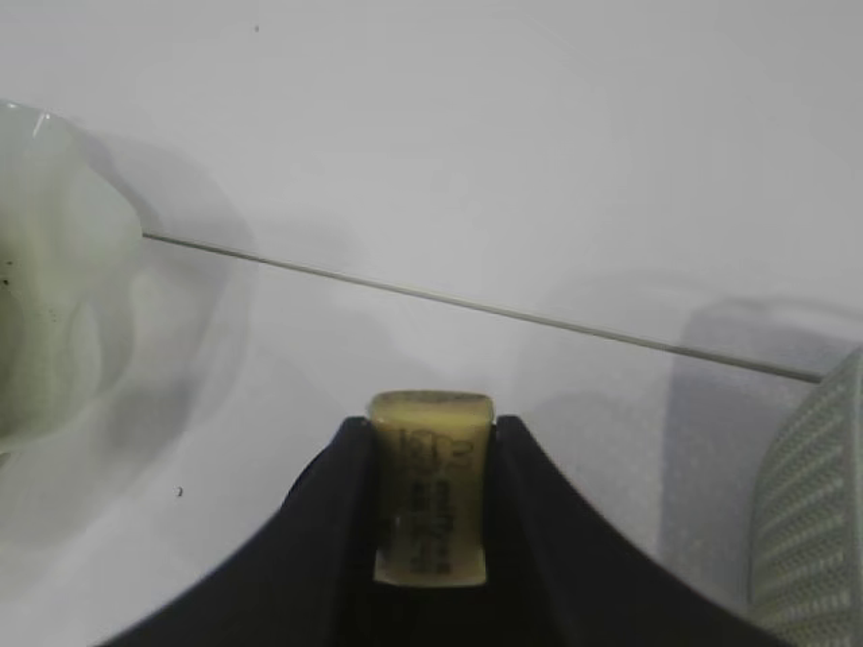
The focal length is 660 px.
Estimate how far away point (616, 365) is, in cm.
31.4
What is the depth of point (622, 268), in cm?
34.4
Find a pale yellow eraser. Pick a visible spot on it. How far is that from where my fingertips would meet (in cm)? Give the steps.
Where the fingertips would meet: at (428, 437), depth ≈ 12.1 cm
Pale yellow eraser: at (430, 492), depth ≈ 11.3 cm
Forward = object depth - fingertip depth = 11.3 - 12.1 = -0.8 cm
Right of the fingertips ≈ 0.1 cm
Down from the fingertips ≈ 0.8 cm
Total distance = √(forward² + right² + down²) = √((-0.8)² + 0.1² + 0.8²) = 1.1 cm
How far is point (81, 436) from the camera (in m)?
0.278
